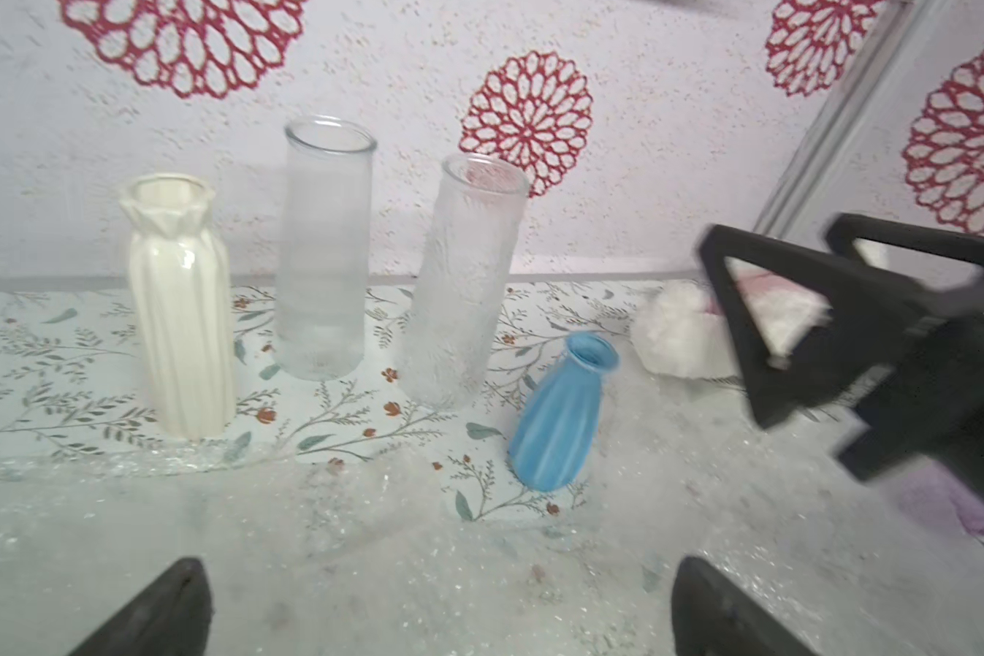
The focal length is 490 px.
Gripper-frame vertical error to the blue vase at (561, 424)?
The gripper should go 14.6 cm down.
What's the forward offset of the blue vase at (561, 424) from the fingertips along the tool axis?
21.9 cm.
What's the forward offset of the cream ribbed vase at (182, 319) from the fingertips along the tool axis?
20.3 cm.
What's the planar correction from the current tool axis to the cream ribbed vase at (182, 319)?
Shift 16.2 cm left and 5.5 cm down.
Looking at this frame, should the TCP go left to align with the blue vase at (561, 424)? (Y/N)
N
